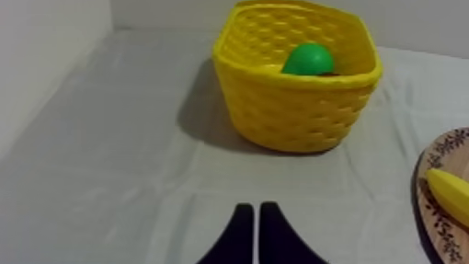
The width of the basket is 6.5 in.
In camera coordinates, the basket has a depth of 13.9 in.
